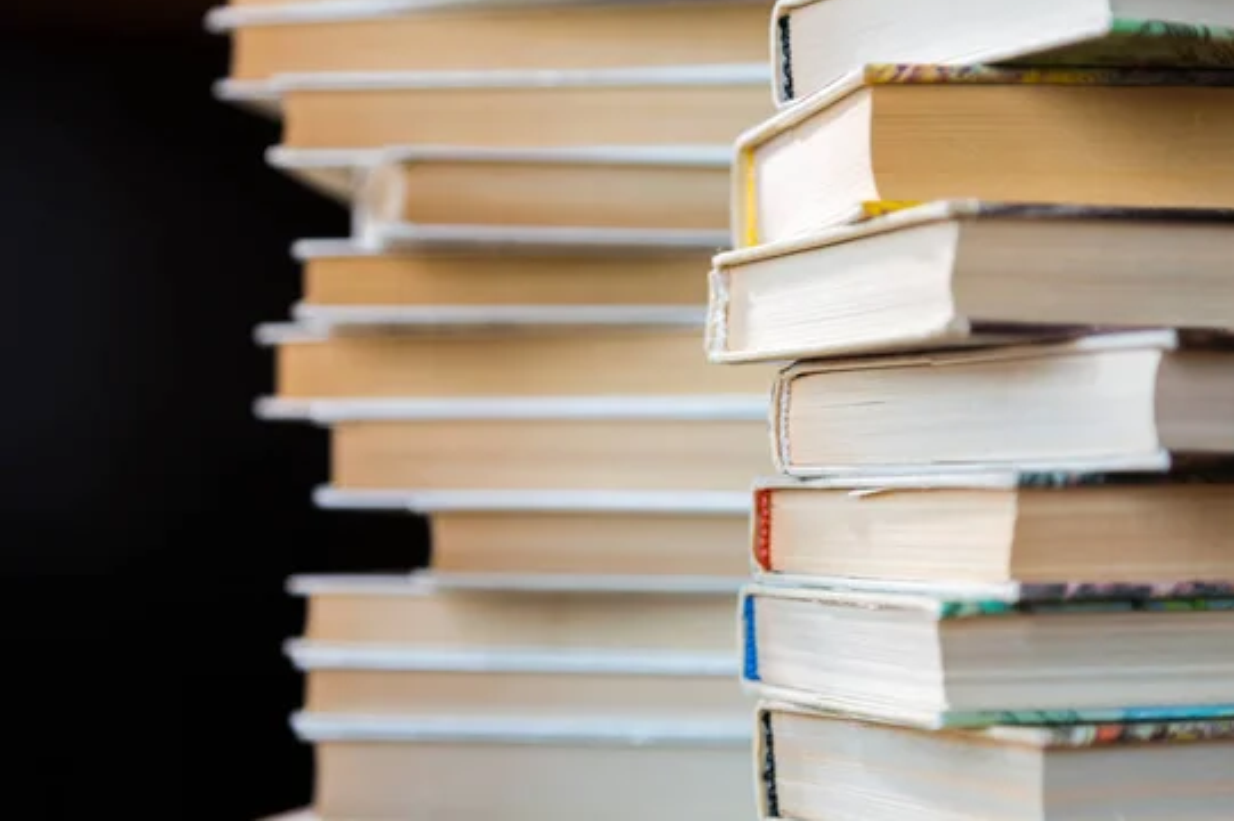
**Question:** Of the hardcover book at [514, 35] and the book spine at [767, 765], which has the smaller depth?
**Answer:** The book spine

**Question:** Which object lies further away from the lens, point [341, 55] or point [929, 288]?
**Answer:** Point [341, 55]

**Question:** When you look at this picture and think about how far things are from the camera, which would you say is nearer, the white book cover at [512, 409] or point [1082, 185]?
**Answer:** Point [1082, 185]

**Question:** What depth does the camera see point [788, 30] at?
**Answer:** 74.6 centimetres

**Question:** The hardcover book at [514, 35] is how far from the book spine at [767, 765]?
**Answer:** 27.1 centimetres

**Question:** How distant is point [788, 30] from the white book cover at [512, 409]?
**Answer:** 17.9 centimetres

